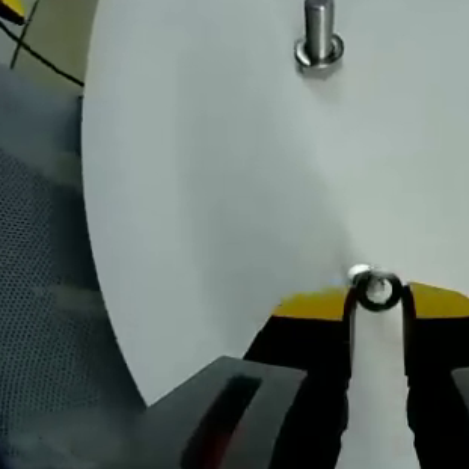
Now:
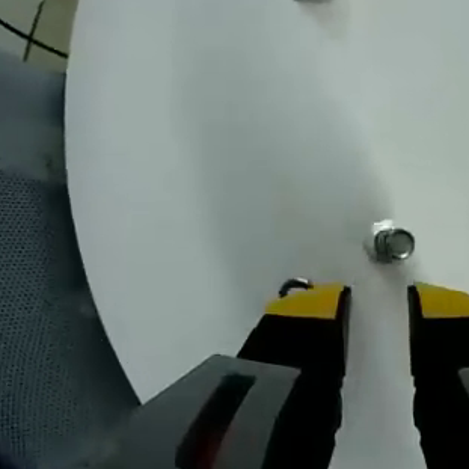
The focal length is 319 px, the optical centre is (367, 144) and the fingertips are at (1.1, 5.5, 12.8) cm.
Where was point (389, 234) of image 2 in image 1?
[365, 277]
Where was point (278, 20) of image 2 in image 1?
[283, 90]
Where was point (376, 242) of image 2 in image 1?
[353, 282]
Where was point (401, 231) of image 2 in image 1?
[372, 274]
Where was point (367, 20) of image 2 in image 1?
[358, 97]
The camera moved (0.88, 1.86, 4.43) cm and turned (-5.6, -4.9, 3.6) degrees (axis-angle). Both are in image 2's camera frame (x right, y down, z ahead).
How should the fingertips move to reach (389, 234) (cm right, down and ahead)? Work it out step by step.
Same point in image 1: (365, 277)
Lens distortion: small
With the camera's turn undone = (365, 277) rotated by (5.6, 4.9, -3.6) degrees = (399, 241)
Parallax in x = 399 - 389 = 10 px
Pixels from centre = 399 - 367 = 32 px
Depth = (focal length · move right - pixels from centre · move ahead) / parallax = (319 · 0.88 - 32 · 4.43) / 10 = (280.72 - 141.76) / 10 = 138.96 / 10 = 13.9 cm
Right of the camera = (x - centre x) · depth / focal length = (389 - 367) · 13.9 / 319 = 1.0 cm
Down from the camera = (y - centre y) · depth / focal length = (234 - 144) · 13.9 / 319 = 3.9 cm
Offset = (right, down, depth) - fingertips = (1.0, 3.9, 13.9) - (1.1, 5.5, 12.8) = (-0.1, -1.6, 1.1) cm
Between the fingers? maybe
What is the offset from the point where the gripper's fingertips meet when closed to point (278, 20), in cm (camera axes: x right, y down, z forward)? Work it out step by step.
Same point in image 1: (283, 90)
Lens distortion: too large to triangulate
Estimated depth ≈ 18.2 cm
Right of the camera ≈ -5.5 cm
Down from the camera ≈ -7.7 cm
Offset = (right, down, depth) - fingertips = (-5.5, -7.7, 18.2) - (1.1, 5.5, 12.8) = (-6.6, -13.2, 5.4) cm
Between the fingers? no
